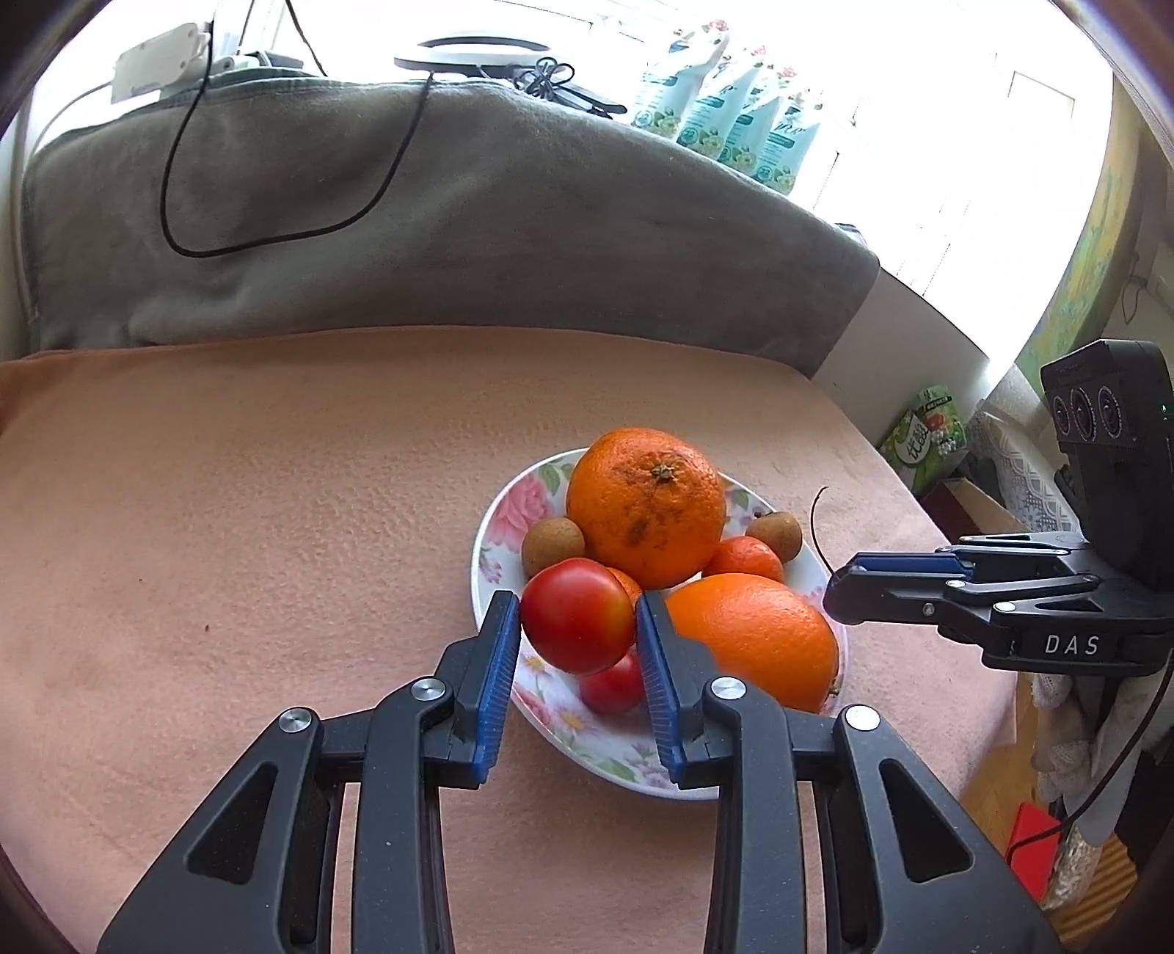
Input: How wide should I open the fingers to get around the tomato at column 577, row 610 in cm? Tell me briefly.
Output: Somewhere near 2.9 centimeters.
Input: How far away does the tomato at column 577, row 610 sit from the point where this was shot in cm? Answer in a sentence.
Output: I'd estimate 11.2 centimeters.
